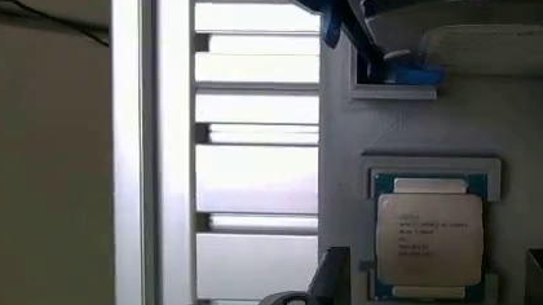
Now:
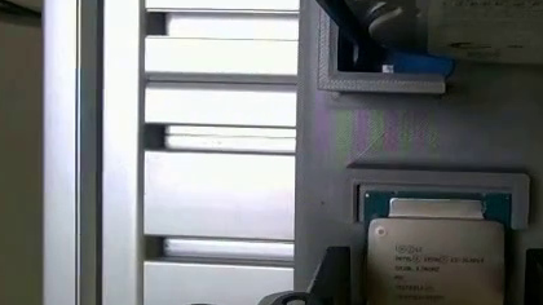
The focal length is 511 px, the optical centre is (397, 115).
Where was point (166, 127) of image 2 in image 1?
[210, 125]
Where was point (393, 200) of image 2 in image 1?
[397, 180]
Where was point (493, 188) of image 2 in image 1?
[473, 169]
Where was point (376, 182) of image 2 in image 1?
[383, 166]
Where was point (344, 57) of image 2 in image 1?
[361, 72]
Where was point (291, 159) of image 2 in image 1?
[314, 150]
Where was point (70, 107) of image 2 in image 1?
[134, 111]
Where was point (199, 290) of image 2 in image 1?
[242, 255]
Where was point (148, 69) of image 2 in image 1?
[197, 79]
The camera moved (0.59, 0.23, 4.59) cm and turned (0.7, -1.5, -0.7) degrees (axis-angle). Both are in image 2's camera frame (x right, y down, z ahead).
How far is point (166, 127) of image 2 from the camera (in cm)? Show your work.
Same point in image 1: (210, 125)
Lens distortion: small
Corrected for the turn = (210, 125) rotated by (-0.7, 1.5, 0.7) degrees = (225, 129)
Disparity in x = 225 − 166 = 59 px
Pixels from centre = 225 − 397 = -172 px
Depth = (focal length × move right − pixels from centre × move ahead) / disparity = (511 × 0.59 − (-172) × 4.59) / 59 = (301.49 − (-789.48)) / 59 = 1090.97 / 59 = 18.5 cm
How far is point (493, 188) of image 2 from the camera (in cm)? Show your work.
Same point in image 1: (473, 169)
Lens distortion: small
Corrected for the turn = (473, 169) rotated by (-0.7, 1.5, 0.7) degrees = (486, 177)
Disparity in y = 177 − 188 = -11 px
Pixels from centre = 177 − 115 = 62 px
Depth = (focal length × move down − pixels from centre × move ahead) / disparity = (511 × 0.23 − 62 × 4.59) / (-11) = (117.53 − 284.58) / (-11) = -167.05 / (-11) = 15.2 cm
